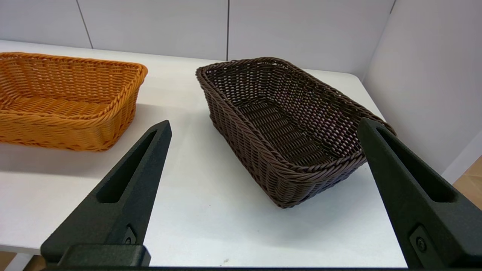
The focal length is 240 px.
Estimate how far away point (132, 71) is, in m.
0.45
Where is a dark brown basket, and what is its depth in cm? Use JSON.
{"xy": [285, 124], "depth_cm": 45.2}
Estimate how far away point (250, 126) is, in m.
0.30
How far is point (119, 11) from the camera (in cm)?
61.9
